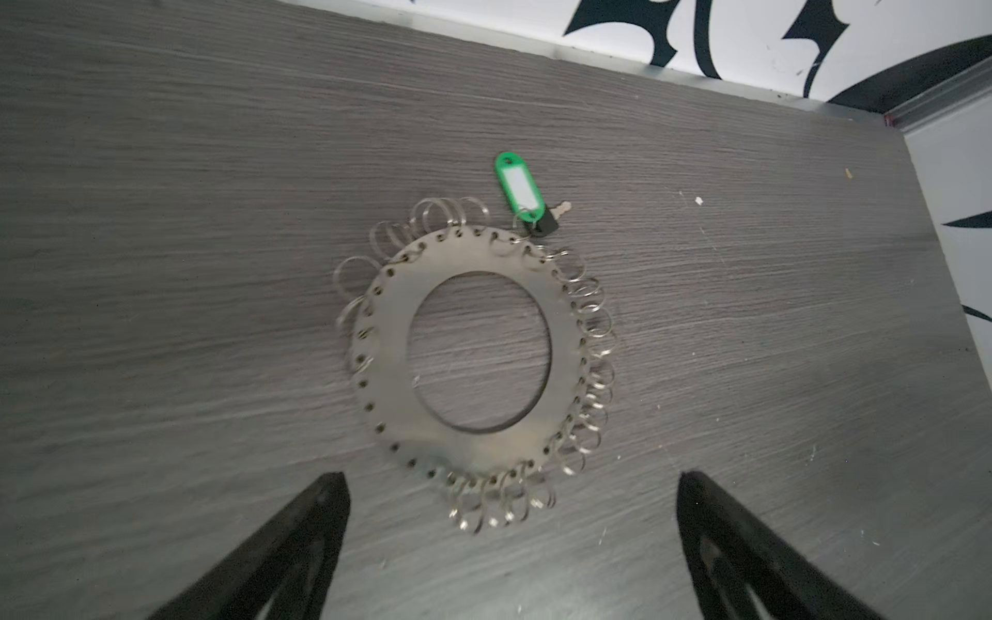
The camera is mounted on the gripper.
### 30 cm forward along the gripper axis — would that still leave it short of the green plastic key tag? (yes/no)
No

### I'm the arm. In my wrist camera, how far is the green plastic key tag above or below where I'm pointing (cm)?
up: 4.7

